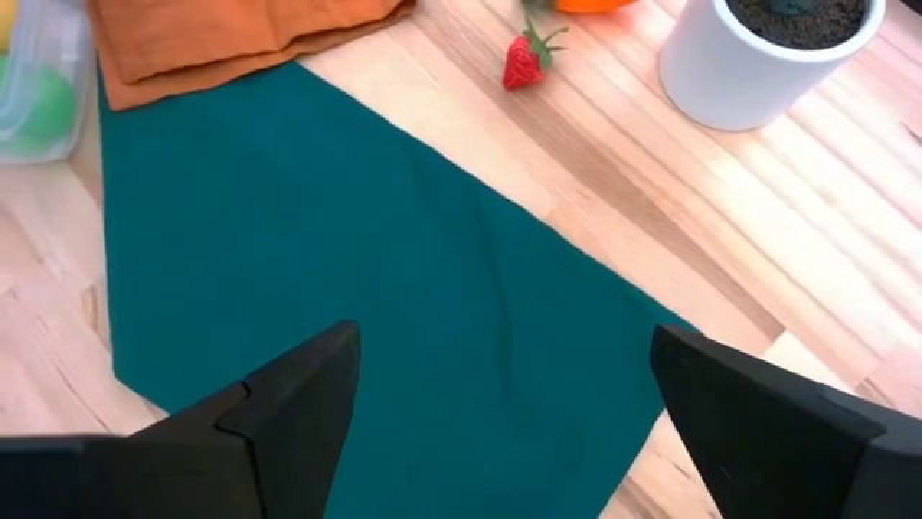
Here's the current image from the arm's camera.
Question: If the potted plant @ <751, 49> swapped spots with whatever lies at the centre of the frame, would the centre item head left or right?
Answer: right

Question: If the potted plant @ <751, 49> rolls and bumps the strawberry @ <529, 55>, does the strawberry @ <529, 55> get pushed left or right as the camera sees it?
Answer: left

